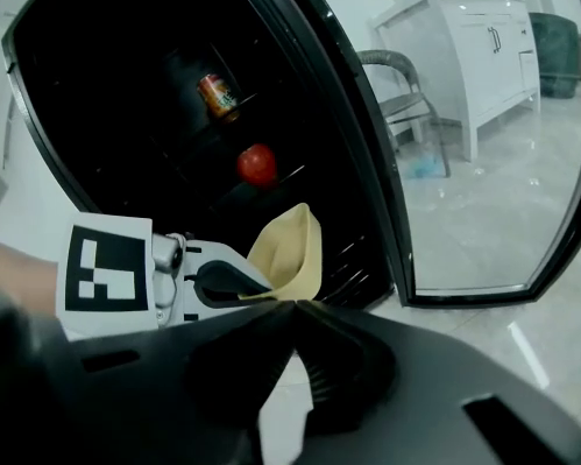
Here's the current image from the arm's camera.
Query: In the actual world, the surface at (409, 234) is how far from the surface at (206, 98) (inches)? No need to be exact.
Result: Looks like 18 inches.
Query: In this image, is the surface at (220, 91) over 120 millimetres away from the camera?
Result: yes
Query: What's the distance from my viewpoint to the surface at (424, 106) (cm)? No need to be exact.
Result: I'd say 13 centimetres.
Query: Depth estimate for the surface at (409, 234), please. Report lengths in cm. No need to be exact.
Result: Depth: 26 centimetres.
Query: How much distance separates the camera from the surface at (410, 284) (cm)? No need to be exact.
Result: Roughly 36 centimetres.
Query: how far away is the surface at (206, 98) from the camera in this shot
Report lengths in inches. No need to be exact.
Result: Estimated at 11 inches.
